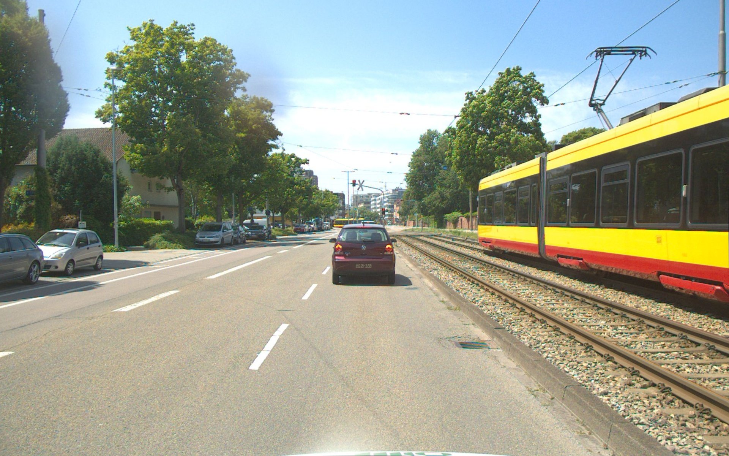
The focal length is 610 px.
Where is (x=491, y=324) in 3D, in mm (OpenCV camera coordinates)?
(1738, 1366, 8783)

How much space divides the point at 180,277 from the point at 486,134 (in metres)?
57.5

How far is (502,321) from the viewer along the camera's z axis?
9.27 m

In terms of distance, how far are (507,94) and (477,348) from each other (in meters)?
60.1

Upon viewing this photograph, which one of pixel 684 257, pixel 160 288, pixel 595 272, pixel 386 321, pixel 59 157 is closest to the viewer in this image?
pixel 386 321

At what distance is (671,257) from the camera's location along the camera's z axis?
35.3ft

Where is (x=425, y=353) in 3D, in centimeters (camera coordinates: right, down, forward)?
(67, 148, 736)

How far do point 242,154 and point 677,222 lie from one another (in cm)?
4719

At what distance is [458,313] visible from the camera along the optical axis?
10772mm

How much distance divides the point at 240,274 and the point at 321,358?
11689 mm

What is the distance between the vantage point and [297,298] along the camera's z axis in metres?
12.5

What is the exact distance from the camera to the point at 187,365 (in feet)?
21.6

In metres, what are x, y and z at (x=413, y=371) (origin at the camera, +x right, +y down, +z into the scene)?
(0.46, 1.50, 6.57)

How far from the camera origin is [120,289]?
14.9 meters

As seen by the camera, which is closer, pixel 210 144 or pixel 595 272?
pixel 595 272

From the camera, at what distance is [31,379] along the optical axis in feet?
19.6

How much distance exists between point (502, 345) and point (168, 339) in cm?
439

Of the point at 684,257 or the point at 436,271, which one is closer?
the point at 684,257

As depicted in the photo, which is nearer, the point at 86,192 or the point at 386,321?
the point at 386,321

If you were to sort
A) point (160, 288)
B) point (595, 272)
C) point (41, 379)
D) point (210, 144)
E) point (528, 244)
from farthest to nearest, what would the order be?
point (210, 144)
point (528, 244)
point (595, 272)
point (160, 288)
point (41, 379)

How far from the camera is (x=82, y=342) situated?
7841 mm

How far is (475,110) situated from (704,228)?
54.8m

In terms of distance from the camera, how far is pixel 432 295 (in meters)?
13.1
